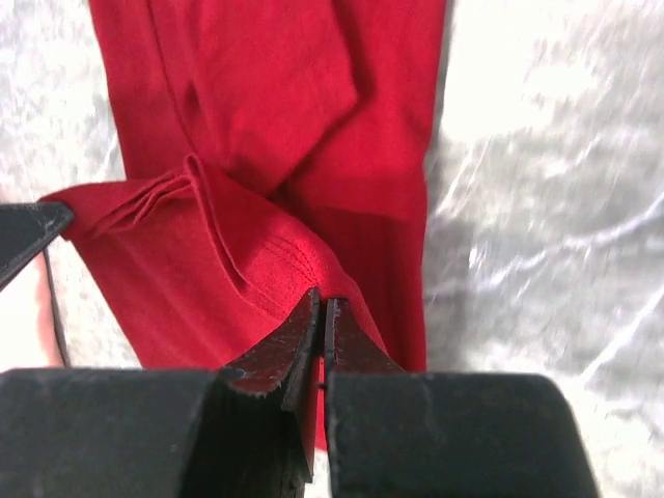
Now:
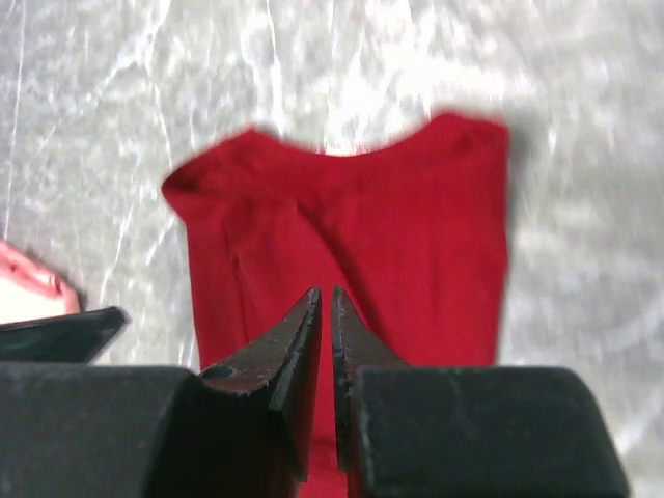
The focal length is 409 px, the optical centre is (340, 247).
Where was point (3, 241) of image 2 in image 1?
out of view
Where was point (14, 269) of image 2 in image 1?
out of view
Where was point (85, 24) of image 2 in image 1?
out of view
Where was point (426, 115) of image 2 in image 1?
out of view
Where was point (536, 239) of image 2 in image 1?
[520, 119]
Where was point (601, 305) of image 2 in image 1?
[595, 195]
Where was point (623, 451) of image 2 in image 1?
on the gripper
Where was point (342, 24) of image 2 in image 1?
out of view
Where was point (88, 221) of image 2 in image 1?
[32, 149]
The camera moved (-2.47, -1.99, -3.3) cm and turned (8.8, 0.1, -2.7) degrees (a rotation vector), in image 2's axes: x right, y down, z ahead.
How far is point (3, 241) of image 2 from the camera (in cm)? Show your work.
In image 1: out of view, so can't triangulate
Estimated depth ≈ 53.5 cm
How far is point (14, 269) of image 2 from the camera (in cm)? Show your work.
In image 1: out of view, so can't triangulate
Estimated depth ≈ 48.5 cm
